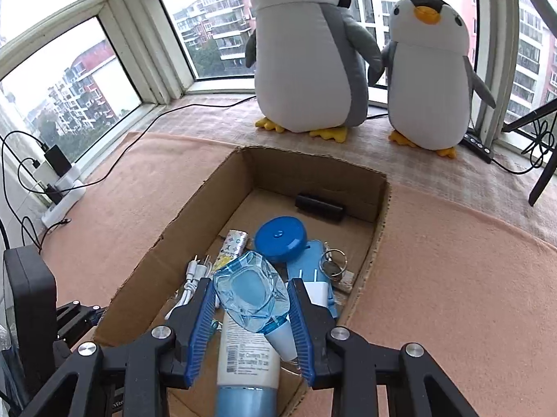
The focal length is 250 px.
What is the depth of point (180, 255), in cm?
24.7
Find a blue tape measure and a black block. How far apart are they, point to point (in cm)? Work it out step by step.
Blue tape measure: at (280, 239), depth ≈ 23.1 cm
Black block: at (319, 207), depth ≈ 25.0 cm
Offset in the image plane ≈ 5.2 cm
Depth offset = 25.0 - 23.1 = 1.9 cm
Total distance = sqrt(offset in the image plane^2 + depth offset^2) = sqrt(5.2^2 + 1.9^2) = 5.5 cm
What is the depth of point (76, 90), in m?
0.449
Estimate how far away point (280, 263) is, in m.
0.232
